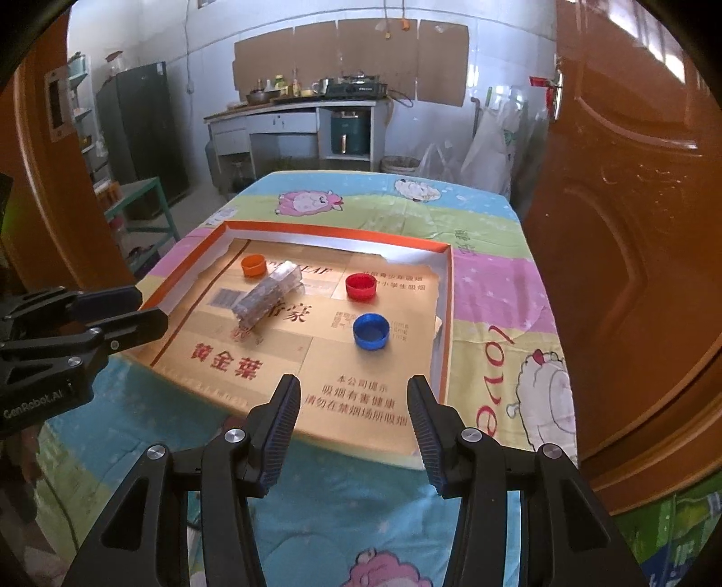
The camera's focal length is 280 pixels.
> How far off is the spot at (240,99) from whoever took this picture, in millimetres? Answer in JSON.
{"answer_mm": 1704}
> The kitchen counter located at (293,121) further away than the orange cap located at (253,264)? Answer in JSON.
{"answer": true}
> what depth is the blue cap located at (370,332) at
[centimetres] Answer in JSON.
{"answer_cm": 23.6}
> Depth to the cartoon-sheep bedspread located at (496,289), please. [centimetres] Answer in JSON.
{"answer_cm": 29.1}
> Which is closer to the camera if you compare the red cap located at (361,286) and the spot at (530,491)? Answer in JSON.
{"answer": "spot at (530,491)"}
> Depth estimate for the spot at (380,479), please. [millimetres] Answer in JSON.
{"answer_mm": 161}
